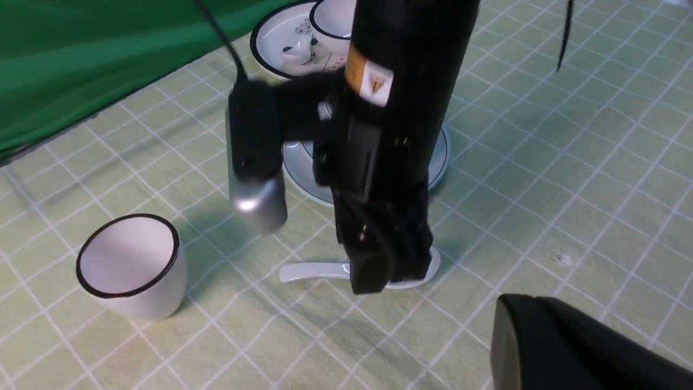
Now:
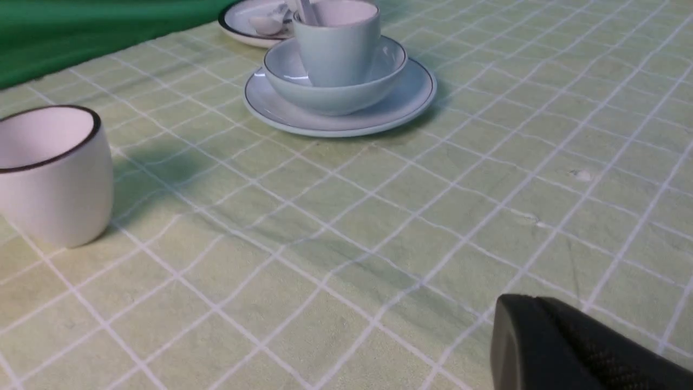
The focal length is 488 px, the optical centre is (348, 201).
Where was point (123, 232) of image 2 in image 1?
[196, 305]
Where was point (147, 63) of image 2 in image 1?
[189, 97]
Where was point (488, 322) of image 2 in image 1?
out of view
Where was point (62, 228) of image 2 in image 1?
[153, 316]
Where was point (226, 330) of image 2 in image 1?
out of view
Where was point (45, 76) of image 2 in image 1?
[99, 112]
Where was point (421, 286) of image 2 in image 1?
[427, 373]
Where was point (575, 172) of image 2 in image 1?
[559, 257]
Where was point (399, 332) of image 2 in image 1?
out of view
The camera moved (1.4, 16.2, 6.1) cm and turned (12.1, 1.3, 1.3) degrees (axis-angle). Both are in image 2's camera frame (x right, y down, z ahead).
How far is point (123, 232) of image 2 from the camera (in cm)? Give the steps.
Same point in image 1: (196, 305)
Lens distortion: small
With the camera's turn undone = (196, 305) rotated by (-12.1, -1.3, -1.3) degrees = (176, 425)
Parallax in y = 425 − 232 = 193 px
Pixels from centre = 425 − 201 = 224 px
Depth = (focal length × move down − pixels from centre × move ahead) ÷ parallax = (488 × 16.2 − 224 × 6.1) ÷ 193 = (7905.6 − 1366.4) ÷ 193 = 6539.2 ÷ 193 = 33.9 cm
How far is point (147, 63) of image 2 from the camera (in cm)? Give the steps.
Same point in image 1: (189, 97)
Lens distortion: small
With the camera's turn undone = (189, 97) rotated by (-12.1, -1.3, -1.3) degrees = (179, 205)
Parallax in y = 205 − 63 = 142 px
Pixels from centre = 205 − 201 = 4 px
Depth = (focal length × move down − pixels from centre × move ahead) ÷ parallax = (488 × 16.2 − 4 × 6.1) ÷ 142 = (7905.6 − 24.4) ÷ 142 = 7881.2 ÷ 142 = 55.5 cm
